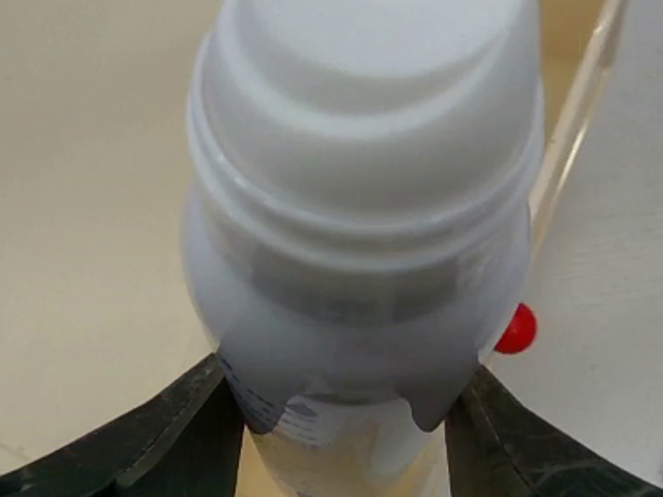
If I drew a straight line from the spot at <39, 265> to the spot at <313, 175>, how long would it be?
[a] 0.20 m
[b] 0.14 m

a

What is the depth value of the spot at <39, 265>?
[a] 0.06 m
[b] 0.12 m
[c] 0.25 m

c

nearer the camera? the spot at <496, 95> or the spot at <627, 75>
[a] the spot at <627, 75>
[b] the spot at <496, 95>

b

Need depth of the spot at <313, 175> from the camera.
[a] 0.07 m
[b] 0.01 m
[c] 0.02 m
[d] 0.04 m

a

